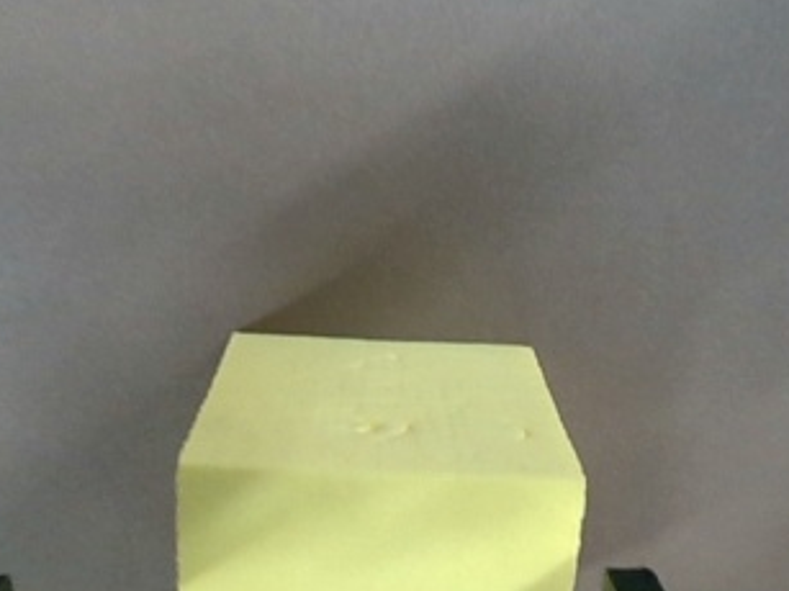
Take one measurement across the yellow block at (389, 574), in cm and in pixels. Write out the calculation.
Physical size ≈ 6.0 cm
Edge pixels: (181, 564), (571, 583)
Size in pixels = √((571 - 181)² + (583 - 564)²) = 390 px
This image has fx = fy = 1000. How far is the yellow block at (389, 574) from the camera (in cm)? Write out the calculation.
Depth = focal length × physical size / size in pixels = 1000 × 6.0 / 390 = 15.4 cm
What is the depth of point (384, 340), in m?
0.205
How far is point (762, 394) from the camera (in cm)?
20.7
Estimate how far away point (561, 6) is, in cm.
19.0
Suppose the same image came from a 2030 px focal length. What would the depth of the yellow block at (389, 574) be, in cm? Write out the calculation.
Depth = focal length × physical size / size in pixels = 2030 × 6.0 / 390 = 31.2 cm
